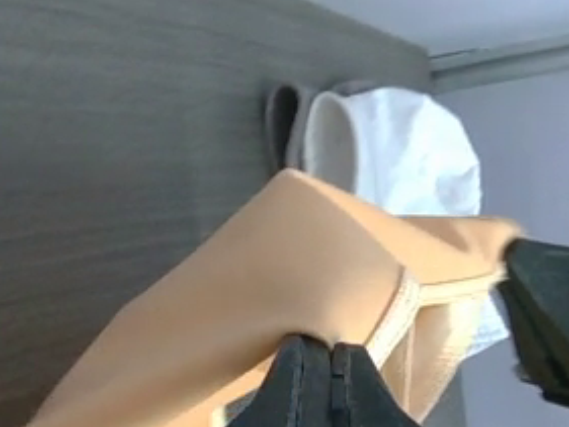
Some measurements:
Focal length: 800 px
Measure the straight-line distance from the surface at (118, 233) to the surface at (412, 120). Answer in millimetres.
273 millimeters

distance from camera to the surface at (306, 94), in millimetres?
490 millimeters

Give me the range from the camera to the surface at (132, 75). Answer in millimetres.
394 millimeters

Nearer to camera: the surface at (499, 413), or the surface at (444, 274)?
The surface at (444, 274)

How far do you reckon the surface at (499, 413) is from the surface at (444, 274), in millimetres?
560 millimeters

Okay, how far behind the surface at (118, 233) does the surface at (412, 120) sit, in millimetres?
201 millimeters

